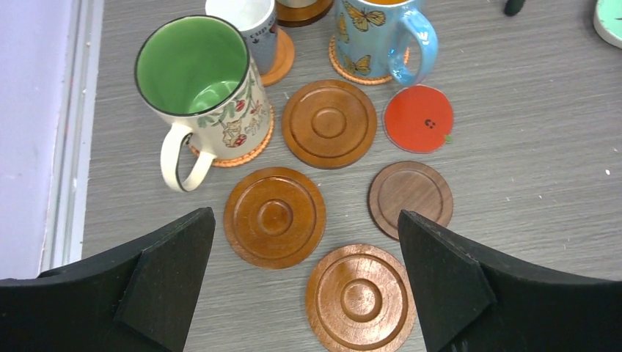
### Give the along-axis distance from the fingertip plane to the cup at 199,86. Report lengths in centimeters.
Close to 23.0 cm.

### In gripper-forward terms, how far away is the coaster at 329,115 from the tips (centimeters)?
Approximately 21.0 cm.

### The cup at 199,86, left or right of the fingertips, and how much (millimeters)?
Just about 123 mm to the left.

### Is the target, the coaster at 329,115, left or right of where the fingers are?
Hmm, right.

